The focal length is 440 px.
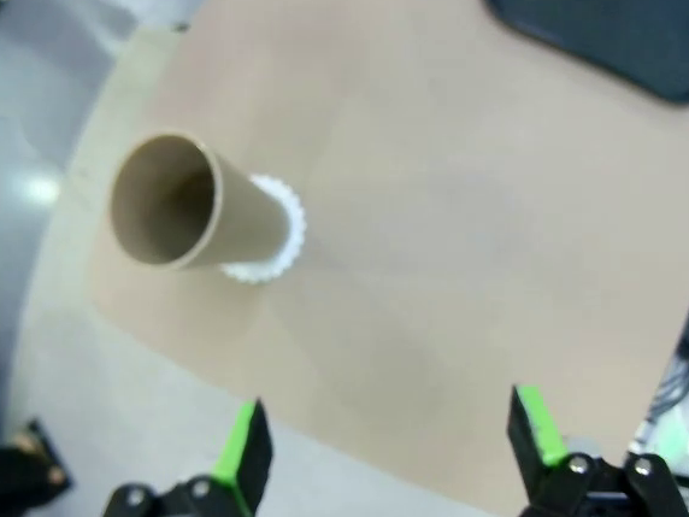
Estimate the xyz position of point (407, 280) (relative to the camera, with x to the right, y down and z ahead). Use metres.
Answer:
(0.055, 0.019, 0.382)

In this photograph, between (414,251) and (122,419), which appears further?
(122,419)

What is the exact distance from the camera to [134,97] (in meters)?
1.544

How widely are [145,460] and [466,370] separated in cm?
143.1

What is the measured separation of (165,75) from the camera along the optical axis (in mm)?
447

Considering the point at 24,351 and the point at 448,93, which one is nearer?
the point at 448,93

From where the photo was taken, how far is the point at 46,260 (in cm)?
157.3

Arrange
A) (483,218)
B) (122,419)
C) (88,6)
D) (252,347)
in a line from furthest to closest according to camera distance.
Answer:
(88,6) → (122,419) → (252,347) → (483,218)

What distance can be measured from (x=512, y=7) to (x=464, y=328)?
31.8 centimetres

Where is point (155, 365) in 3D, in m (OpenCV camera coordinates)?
(-0.636, 0.361, 1.366)

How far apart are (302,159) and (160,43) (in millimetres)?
1539

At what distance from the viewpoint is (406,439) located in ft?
1.227

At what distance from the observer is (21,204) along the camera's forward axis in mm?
1675

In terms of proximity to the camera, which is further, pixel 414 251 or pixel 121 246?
pixel 414 251

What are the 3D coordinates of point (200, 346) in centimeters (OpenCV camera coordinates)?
(-14.4, 8.8, 41.9)

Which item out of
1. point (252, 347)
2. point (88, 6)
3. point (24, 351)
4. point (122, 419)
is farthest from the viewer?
point (88, 6)

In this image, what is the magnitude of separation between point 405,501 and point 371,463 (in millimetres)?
709

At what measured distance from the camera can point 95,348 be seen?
142.9 cm

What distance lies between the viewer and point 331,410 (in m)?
0.389

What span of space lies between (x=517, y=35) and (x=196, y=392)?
131.9 centimetres

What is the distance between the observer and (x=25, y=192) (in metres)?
1.674

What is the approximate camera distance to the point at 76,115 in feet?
5.340

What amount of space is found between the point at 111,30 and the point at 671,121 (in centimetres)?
209.0
